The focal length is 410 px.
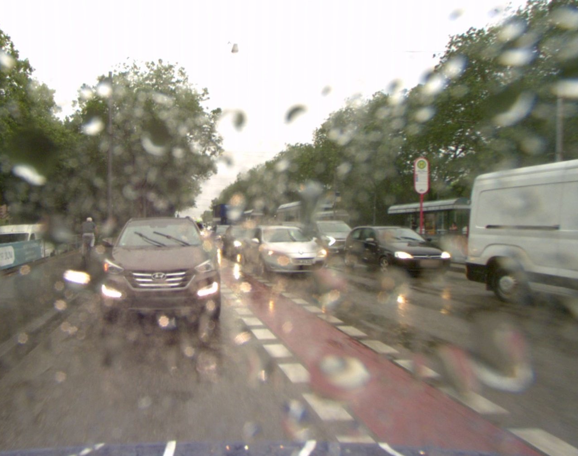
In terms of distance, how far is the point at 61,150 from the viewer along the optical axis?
3058cm

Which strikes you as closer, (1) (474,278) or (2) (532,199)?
(2) (532,199)

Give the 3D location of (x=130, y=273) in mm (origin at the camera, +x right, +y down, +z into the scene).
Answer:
(-2176, 625, 5323)

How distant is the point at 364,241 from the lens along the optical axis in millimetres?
14457

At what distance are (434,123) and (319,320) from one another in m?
43.8

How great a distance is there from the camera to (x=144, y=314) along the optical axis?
5.37 meters

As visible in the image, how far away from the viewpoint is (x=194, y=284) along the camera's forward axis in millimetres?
5708

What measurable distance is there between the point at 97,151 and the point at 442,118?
32.3m

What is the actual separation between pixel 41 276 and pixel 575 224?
11.7 metres

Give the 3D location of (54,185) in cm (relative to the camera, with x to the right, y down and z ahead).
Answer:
(-1932, -359, 3045)

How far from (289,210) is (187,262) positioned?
92.5ft

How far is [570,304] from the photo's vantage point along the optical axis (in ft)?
25.2

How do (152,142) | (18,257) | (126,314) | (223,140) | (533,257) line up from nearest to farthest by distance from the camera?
(126,314)
(533,257)
(18,257)
(152,142)
(223,140)

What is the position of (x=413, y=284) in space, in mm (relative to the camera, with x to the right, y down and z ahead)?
(2898, 1443, 11825)

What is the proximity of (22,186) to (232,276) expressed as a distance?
22916 millimetres

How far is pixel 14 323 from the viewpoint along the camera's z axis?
5599 millimetres

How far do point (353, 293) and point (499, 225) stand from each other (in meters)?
3.00

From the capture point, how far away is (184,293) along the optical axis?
5.60 meters

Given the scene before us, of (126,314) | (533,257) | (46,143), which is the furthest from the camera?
(46,143)

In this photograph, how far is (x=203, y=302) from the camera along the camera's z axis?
580 cm

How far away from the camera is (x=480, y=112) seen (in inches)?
1698

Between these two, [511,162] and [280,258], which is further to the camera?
[511,162]

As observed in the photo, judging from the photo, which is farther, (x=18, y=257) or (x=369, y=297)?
(x=18, y=257)
